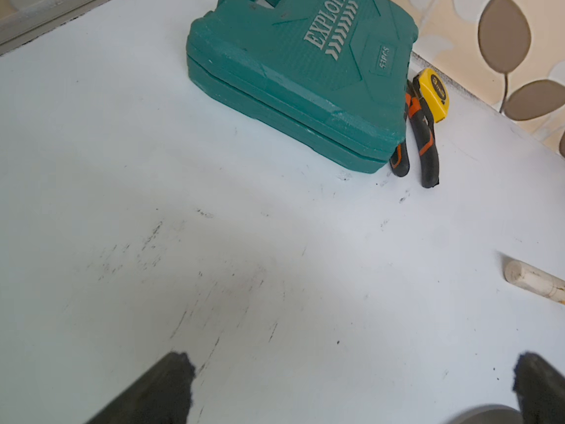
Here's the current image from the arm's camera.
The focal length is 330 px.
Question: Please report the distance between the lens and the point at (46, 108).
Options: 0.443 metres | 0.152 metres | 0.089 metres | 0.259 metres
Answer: 0.259 metres

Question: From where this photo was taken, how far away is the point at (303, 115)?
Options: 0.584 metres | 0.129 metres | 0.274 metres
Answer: 0.274 metres

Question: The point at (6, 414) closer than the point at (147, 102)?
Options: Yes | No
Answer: Yes

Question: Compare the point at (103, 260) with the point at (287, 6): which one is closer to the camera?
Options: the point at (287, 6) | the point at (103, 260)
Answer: the point at (103, 260)

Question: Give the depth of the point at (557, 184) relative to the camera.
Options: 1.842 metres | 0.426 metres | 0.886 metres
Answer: 0.426 metres

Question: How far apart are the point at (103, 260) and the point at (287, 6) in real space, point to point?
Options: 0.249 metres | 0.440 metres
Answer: 0.249 metres

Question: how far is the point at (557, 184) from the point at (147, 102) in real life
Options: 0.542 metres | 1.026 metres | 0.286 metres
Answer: 0.542 metres

